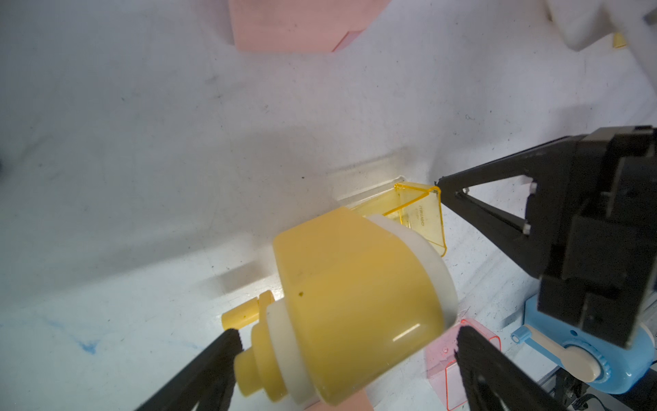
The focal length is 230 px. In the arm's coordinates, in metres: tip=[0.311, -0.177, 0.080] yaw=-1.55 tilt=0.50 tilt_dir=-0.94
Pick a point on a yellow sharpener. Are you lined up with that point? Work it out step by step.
Yellow sharpener: at (355, 306)
Spot straight below the gripper: (336, 336)
Gap right in the picture ≈ -0.001 m
Gap up in the picture ≈ 0.021 m
Picture right, in the arm's axes = (cos(yaw), sin(yaw)) = (cos(-1.55), sin(-1.55)) = (0.021, -1.000)
Picture up, in the arm's axes = (-sin(yaw), cos(yaw)) = (1.000, 0.021)
Move = gap right × picture right + gap up × picture up = -0.001 × (0.021, -1.000) + 0.021 × (1.000, 0.021) = (0.021, 0.001) m
Goal = tip + move = (0.311, -0.177) + (0.021, 0.001) = (0.332, -0.176) m
Distance to move = √(0.021² + 0.001²) = 0.021 m
Lined up (within 0.02 m)? 0.021 ≥ 0.02, so no
